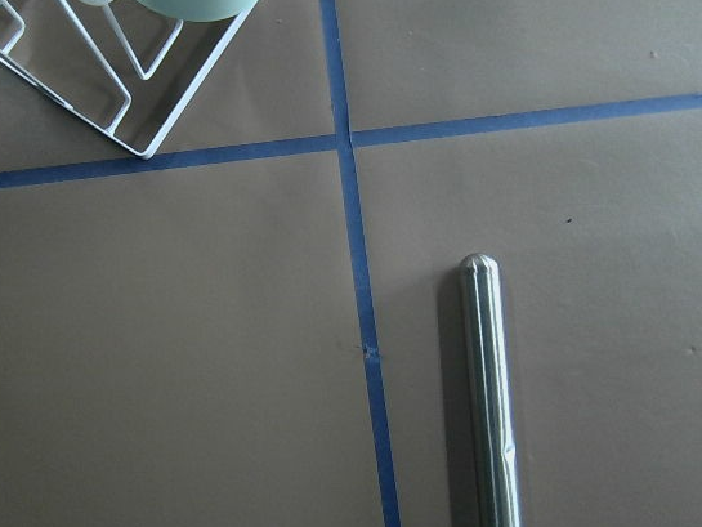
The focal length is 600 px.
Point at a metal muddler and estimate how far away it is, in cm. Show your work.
Pixel: (497, 474)
Opposite edges: (473, 410), (510, 408)
Size in the image = √((510 - 473)² + (410 - 408)²) = 37 px
Actual size ≈ 2.2 cm
Depth = focal length × actual size / size in the image = 600 × 2.2 / 37 = 35.7 cm
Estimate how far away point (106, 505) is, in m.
0.363
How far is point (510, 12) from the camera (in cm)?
37.9
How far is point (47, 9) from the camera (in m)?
0.365
